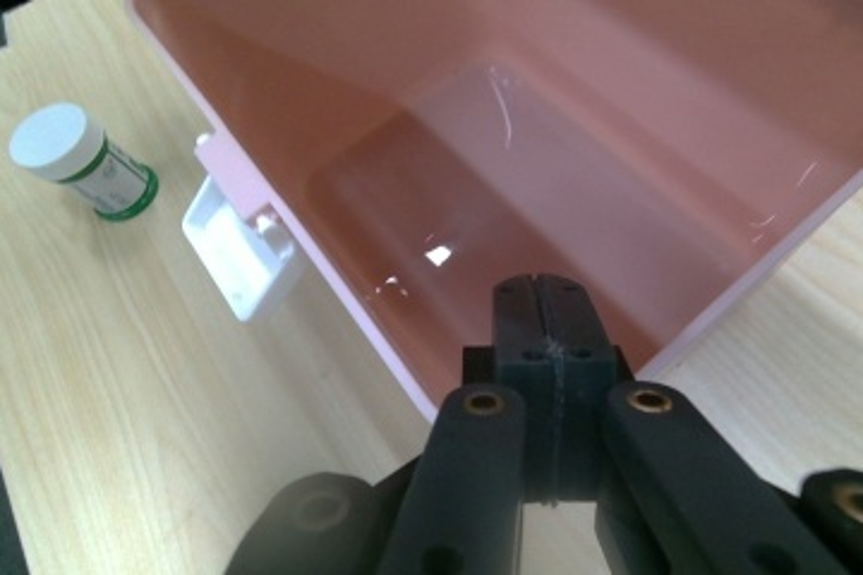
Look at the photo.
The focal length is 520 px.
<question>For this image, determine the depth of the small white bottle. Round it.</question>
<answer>0.25 metres</answer>
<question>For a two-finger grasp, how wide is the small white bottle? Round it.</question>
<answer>0.03 metres</answer>
